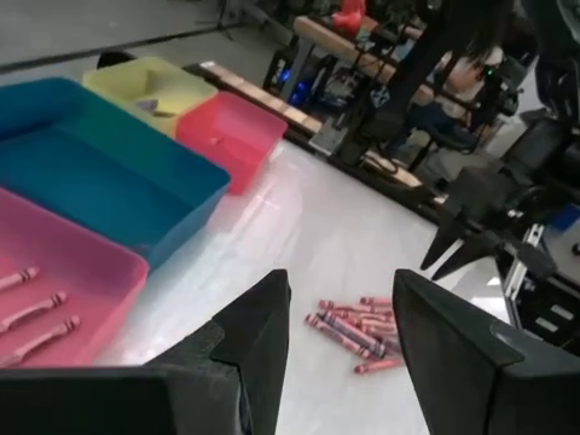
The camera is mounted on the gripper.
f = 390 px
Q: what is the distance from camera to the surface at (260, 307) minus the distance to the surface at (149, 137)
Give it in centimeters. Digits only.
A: -41.7
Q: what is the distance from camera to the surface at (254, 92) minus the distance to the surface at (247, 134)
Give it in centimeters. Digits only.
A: 17.5
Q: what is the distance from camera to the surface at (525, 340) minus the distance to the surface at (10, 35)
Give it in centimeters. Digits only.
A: -218.8
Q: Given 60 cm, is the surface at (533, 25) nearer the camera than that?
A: Yes.
